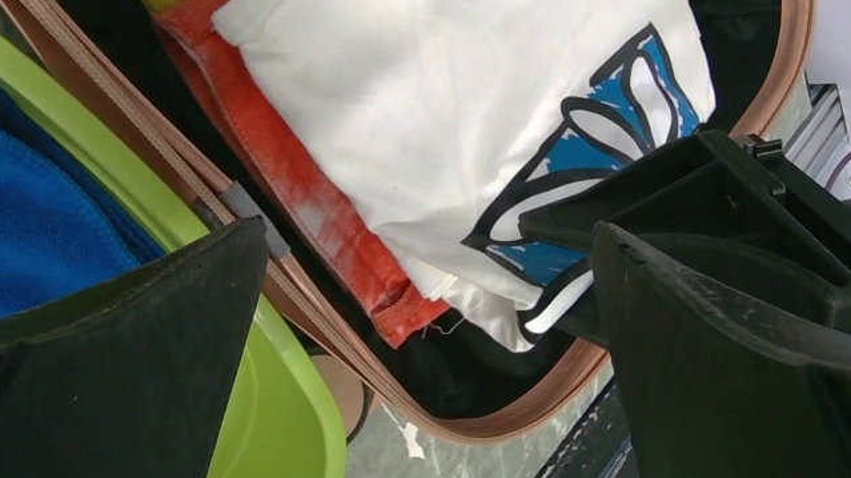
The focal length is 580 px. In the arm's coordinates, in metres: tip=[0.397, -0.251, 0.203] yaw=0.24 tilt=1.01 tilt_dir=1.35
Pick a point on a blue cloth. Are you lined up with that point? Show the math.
Blue cloth: at (9, 233)
Spot straight below the gripper: (280, 199)
Gap right in the picture ≈ -0.092 m
Gap up in the picture ≈ -0.010 m
Picture right, in the arm's axes = (cos(yaw), sin(yaw)) = (cos(0.24), sin(0.24)) = (0.971, 0.238)
Picture up, in the arm's axes = (-sin(yaw), cos(yaw)) = (-0.238, 0.971)
Move = gap right × picture right + gap up × picture up = -0.092 × (0.971, 0.238) + (-0.010) × (-0.238, 0.971) = (-0.087, -0.032) m
Goal = tip + move = (0.397, -0.251) + (-0.087, -0.032) = (0.310, -0.283) m
Distance to move = √((-0.087)² + (-0.032)²) = 0.093 m
Lined up (within 0.02 m)? 0.093 ≥ 0.02, so no
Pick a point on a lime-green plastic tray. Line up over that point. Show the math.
Lime-green plastic tray: at (280, 441)
Spot straight below the gripper: (280, 199)
Gap right in the picture ≈ 0.002 m
Gap up in the picture ≈ -0.106 m
Picture right, in the arm's axes = (cos(yaw), sin(yaw)) = (cos(0.24), sin(0.24)) = (0.971, 0.238)
Picture up, in the arm's axes = (-sin(yaw), cos(yaw)) = (-0.238, 0.971)
Move = gap right × picture right + gap up × picture up = 0.002 × (0.971, 0.238) + (-0.106) × (-0.238, 0.971) = (0.027, -0.102) m
Goal = tip + move = (0.397, -0.251) + (0.027, -0.102) = (0.424, -0.353) m
Distance to move = √(0.027² + (-0.102)²) = 0.106 m
Lined up before the move (within 0.02 m)? 0.106 ≥ 0.02, so no
